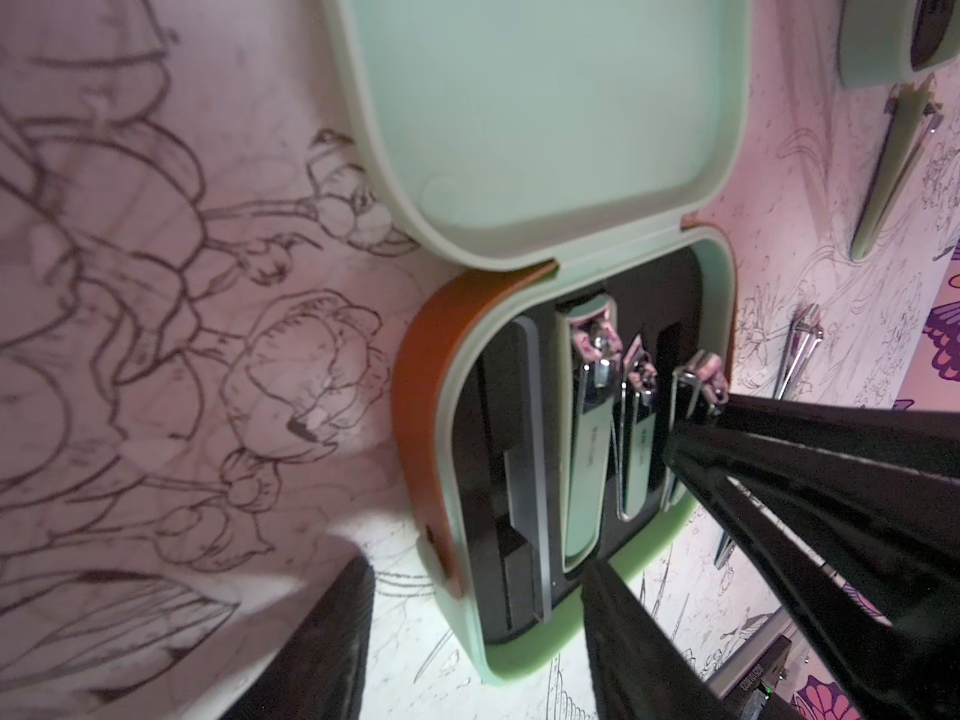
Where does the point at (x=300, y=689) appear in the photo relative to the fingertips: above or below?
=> Below
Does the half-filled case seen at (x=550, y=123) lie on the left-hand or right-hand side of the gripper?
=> Right
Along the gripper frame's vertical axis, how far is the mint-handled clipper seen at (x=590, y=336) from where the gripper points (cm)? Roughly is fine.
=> Up 5 cm
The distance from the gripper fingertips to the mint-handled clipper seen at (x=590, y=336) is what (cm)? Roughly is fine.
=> About 6 cm
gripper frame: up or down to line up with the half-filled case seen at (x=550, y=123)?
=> Up
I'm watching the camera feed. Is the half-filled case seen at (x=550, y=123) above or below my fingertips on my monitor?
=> Above
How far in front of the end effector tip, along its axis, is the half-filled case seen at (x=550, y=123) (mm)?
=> About 24 mm
